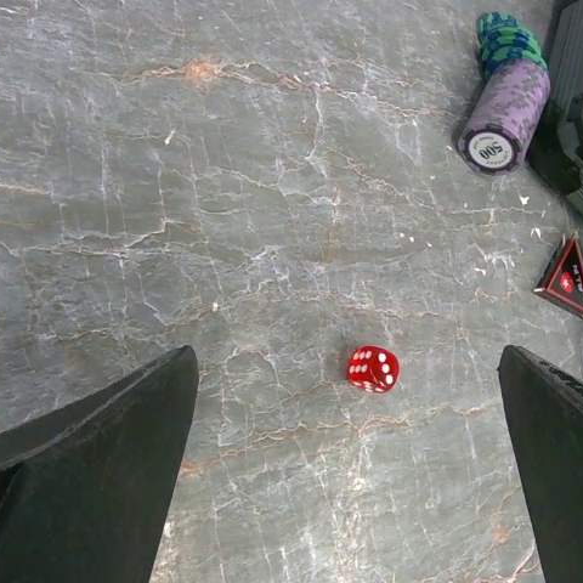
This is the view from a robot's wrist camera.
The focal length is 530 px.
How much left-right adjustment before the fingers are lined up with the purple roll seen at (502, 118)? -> right: 89 millimetres
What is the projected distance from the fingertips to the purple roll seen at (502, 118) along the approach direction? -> roughly 190 millimetres
